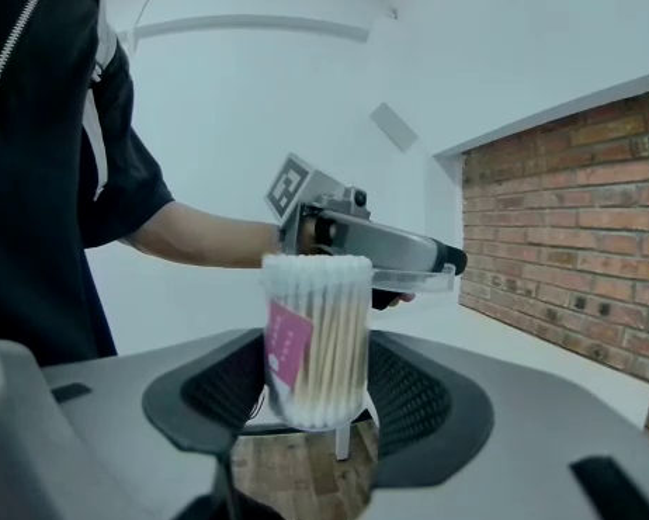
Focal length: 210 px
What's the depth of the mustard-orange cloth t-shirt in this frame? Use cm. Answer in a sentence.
I can't tell, because I don't see any mustard-orange cloth t-shirt.
Where along the depth axis is the pink label, counting from the camera? Use cm. Answer in a sentence.
The distance from the camera to the pink label comes out to 8.1 centimetres.
Does this frame include the cotton swab container? (Y/N)
Y
